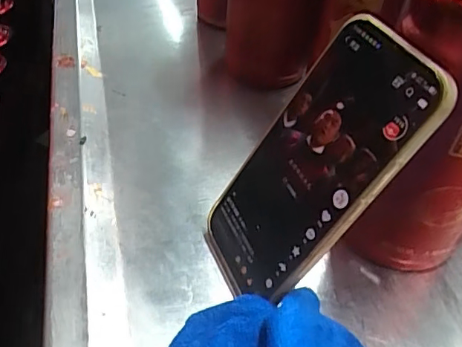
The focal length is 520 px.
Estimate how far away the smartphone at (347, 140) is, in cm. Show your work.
Opposite edges: (417, 49), (229, 290)
Actual span across the line of sight ≈ 16.4 cm
Span in pixels = sqrt((417 - 229)^2 + (290 - 49)^2) = 306 px
Depth = focal length * actual span / span in pixels = 520 * 16.4 / 306 = 27.9 cm
